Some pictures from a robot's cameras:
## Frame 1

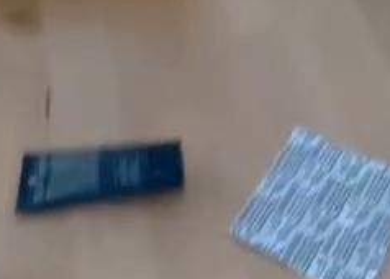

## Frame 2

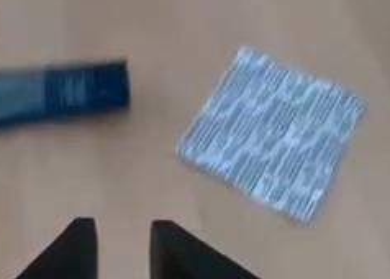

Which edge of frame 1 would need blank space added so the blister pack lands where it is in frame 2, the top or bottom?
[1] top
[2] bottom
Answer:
2
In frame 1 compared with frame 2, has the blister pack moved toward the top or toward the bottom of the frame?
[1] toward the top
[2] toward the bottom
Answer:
2
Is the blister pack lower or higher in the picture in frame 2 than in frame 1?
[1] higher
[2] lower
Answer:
1
